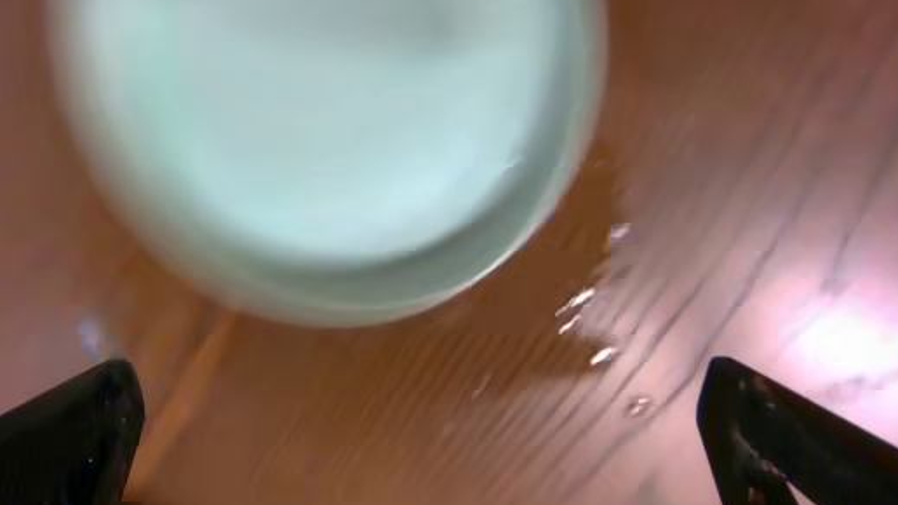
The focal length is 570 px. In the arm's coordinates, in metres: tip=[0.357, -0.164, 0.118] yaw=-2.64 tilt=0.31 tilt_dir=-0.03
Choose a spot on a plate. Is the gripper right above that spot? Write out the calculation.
Plate: at (329, 80)
Spot straight below the gripper: (504, 200)
Offset right in the picture: about -0.072 m
Offset up in the picture: about 0.044 m
Picture right, in the arm's axes = (cos(yaw), sin(yaw)) = (cos(-2.64), sin(-2.64)) = (-0.877, -0.481)
Picture up, in the arm's axes = (-sin(yaw), cos(yaw)) = (0.481, -0.877)
Move = offset right * picture right + offset up * picture up = -0.072 * (-0.877, -0.481) + 0.044 * (0.481, -0.877) = (0.084, -0.004) m
Target = tip + move = (0.357, -0.164) + (0.084, -0.004) = (0.441, -0.168) m
Length of the move = sqrt(0.084^2 + (-0.004)^2) = 0.084 m
Lined up (within 0.02 m)? 0.084 >= 0.02, so no
